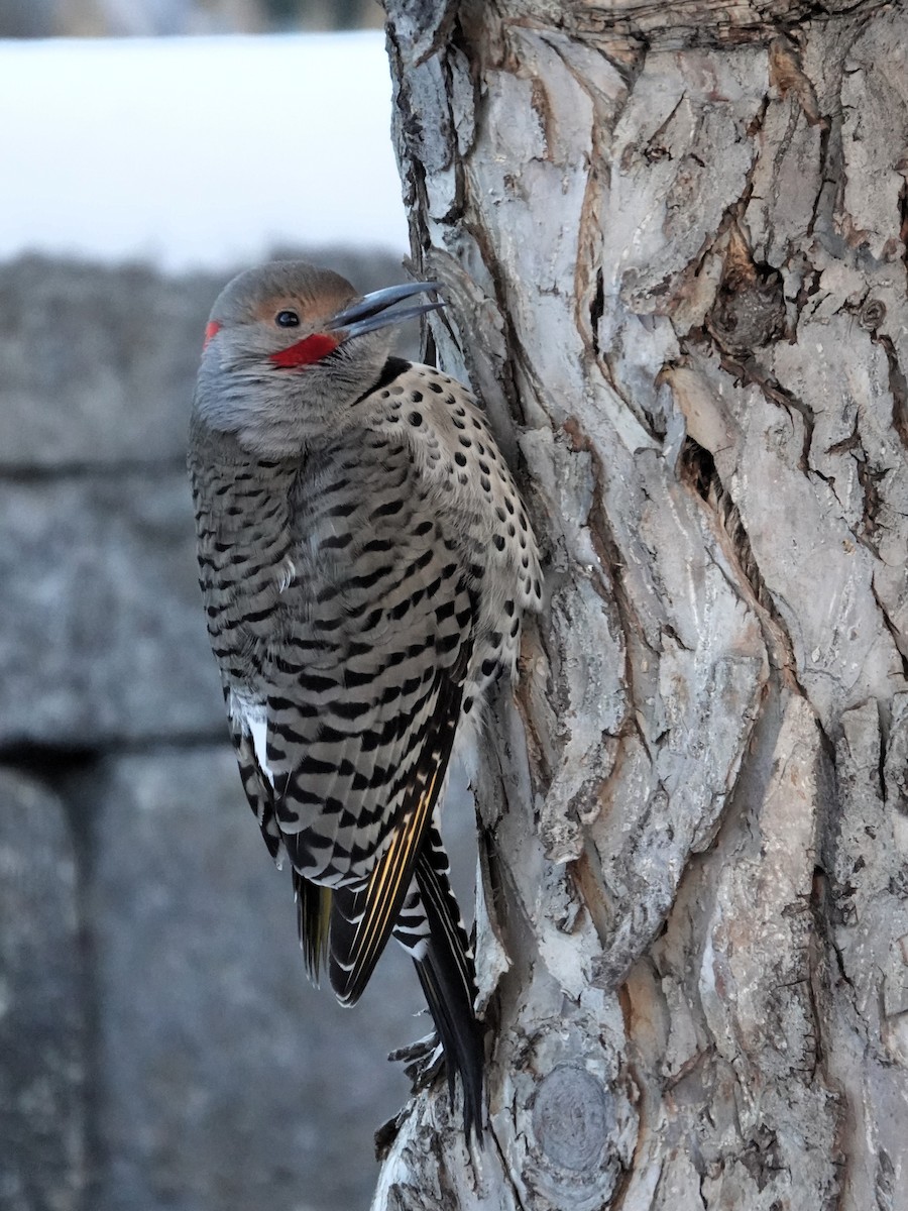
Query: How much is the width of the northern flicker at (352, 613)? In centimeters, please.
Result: 9.6 cm
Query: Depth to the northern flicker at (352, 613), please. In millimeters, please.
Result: 610 mm
